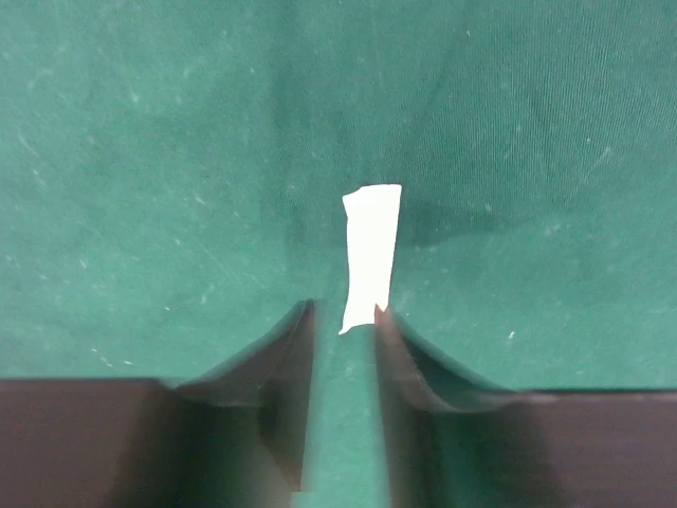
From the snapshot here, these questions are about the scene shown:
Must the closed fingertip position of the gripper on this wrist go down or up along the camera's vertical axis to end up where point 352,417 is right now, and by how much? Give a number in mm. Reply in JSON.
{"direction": "down", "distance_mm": 71}

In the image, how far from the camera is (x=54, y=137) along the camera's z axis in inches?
6.07

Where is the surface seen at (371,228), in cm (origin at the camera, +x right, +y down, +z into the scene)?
(1.0, -1.3, 16.5)

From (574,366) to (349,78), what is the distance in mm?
166

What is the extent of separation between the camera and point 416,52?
5.01 inches

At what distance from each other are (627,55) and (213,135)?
0.444 feet

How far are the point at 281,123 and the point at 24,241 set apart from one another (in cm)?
13.4

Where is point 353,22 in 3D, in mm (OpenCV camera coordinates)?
(2, -71, 124)

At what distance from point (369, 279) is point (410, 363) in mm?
90

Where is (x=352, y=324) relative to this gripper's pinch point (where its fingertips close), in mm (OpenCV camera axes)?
(4, 12, 45)

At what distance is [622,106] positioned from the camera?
0.131 metres

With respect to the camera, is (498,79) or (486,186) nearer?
(498,79)

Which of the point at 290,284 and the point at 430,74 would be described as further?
the point at 290,284

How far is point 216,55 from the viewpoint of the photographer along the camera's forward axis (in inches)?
5.23

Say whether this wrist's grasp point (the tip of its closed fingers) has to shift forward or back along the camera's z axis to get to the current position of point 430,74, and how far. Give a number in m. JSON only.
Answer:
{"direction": "back", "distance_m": 0.019}

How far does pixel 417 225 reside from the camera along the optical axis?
162mm

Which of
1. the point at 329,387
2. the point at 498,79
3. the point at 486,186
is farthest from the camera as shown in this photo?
the point at 329,387

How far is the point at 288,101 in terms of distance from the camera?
13.9 centimetres

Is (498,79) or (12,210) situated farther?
(12,210)

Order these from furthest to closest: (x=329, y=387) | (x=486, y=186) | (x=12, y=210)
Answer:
1. (x=329, y=387)
2. (x=12, y=210)
3. (x=486, y=186)

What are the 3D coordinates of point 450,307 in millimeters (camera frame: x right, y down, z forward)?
(45, 21, 184)

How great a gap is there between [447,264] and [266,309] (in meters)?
0.085

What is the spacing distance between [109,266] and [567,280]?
20.0 cm

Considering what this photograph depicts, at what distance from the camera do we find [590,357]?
0.193 meters

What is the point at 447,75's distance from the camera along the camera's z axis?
0.130m

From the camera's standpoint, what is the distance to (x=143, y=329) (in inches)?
8.25

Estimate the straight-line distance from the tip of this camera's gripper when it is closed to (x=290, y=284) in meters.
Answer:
0.043
